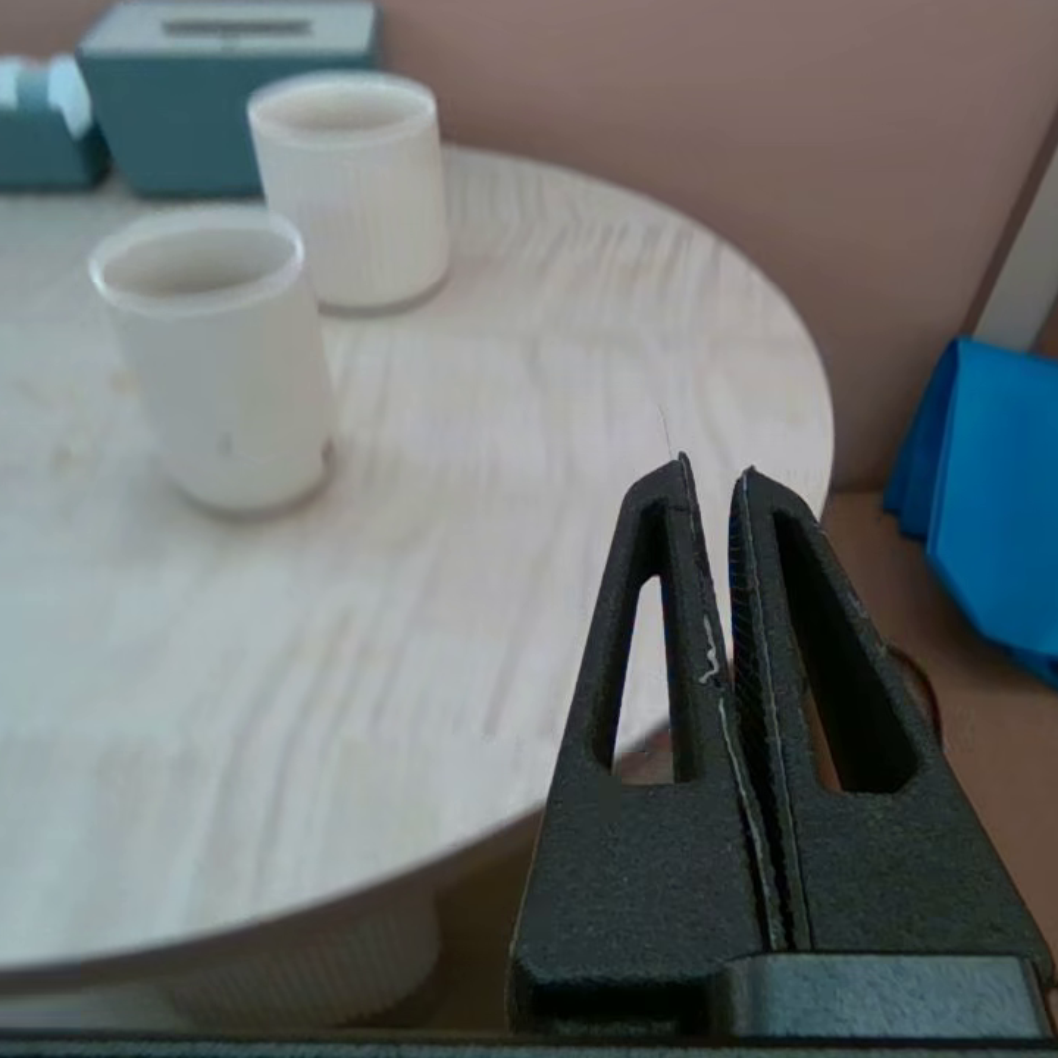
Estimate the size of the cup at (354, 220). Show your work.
Real size ≈ 13.1 cm
Opposite edges: (337, 72), (365, 307)
Size in the image = √((365 - 337)² + (307 - 72)²) = 237 px
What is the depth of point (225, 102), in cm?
57.0
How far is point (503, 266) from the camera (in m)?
0.563
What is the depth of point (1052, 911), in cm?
59.7
